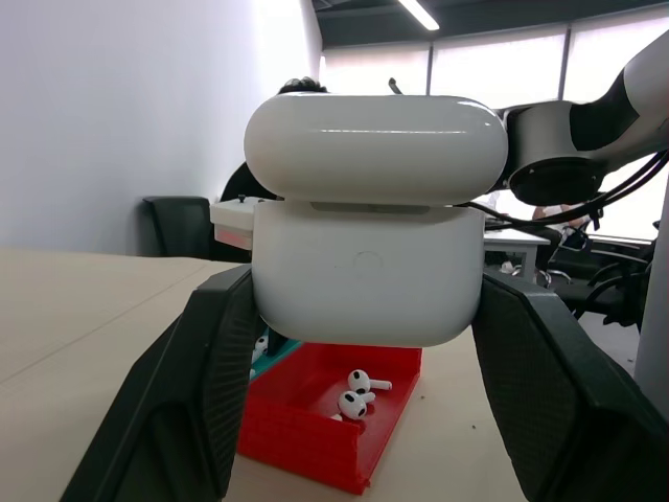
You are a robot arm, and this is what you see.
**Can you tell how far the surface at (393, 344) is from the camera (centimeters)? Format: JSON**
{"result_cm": 9.0}

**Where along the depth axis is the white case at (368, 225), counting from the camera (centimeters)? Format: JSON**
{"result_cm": 8.7}

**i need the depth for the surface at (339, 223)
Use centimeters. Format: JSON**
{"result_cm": 8.7}

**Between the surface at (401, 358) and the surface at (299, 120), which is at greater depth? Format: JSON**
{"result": "surface at (401, 358)"}

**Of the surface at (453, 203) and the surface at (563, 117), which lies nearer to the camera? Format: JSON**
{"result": "surface at (453, 203)"}

